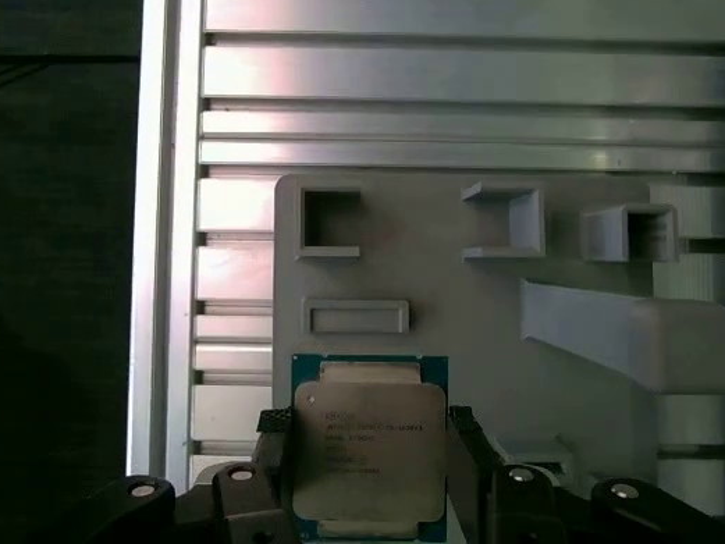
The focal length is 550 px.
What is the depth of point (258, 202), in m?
0.324
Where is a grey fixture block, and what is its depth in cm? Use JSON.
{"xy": [631, 231], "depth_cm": 30.2}
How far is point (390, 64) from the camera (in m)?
0.330
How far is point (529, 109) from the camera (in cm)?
32.9
